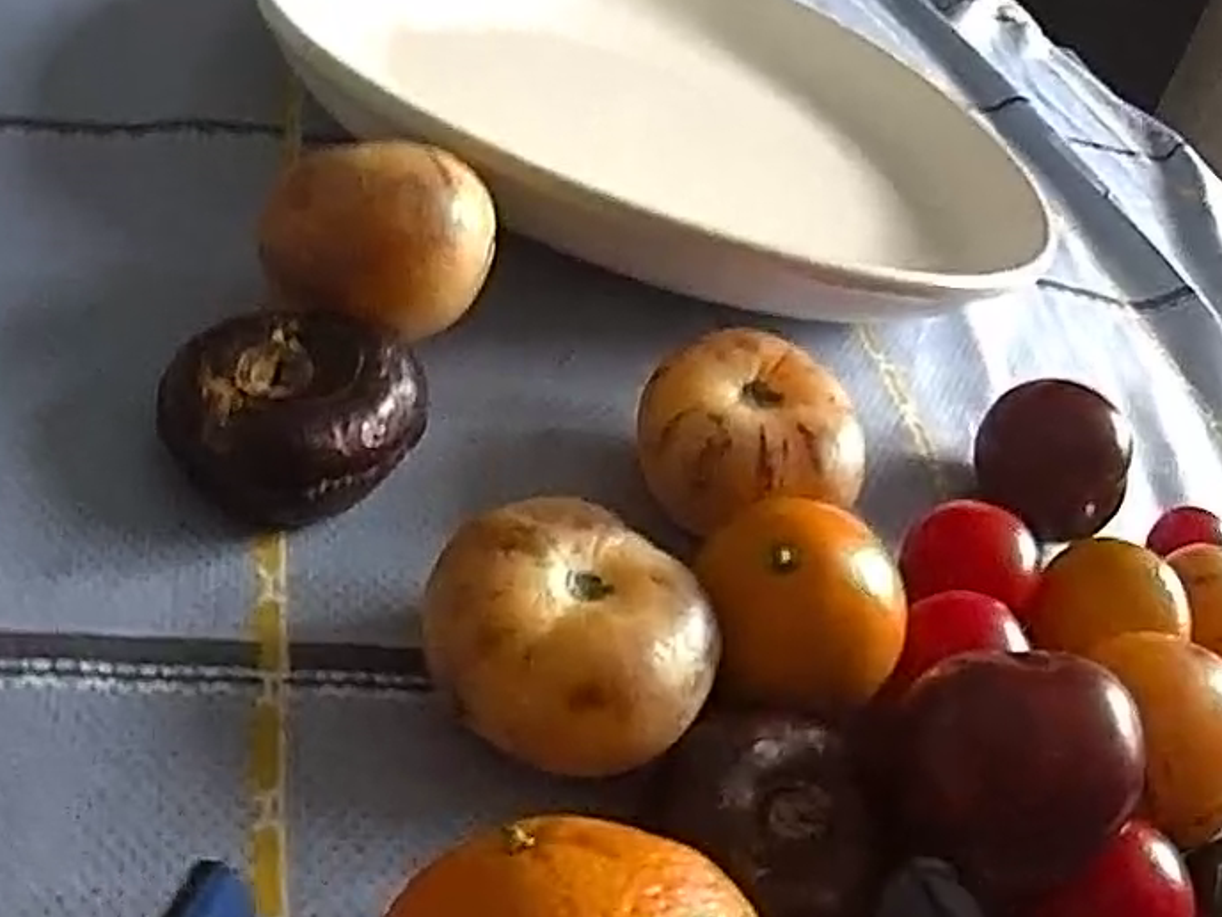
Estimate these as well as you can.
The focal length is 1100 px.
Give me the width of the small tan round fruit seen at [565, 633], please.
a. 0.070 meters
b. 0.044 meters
b. 0.044 meters
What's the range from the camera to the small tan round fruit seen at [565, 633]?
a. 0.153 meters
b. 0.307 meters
a. 0.153 meters
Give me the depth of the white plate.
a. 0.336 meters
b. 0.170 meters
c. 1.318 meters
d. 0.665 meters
a. 0.336 meters
